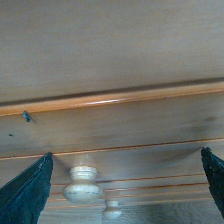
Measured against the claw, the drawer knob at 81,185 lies left.
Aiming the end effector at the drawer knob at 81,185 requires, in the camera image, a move down.
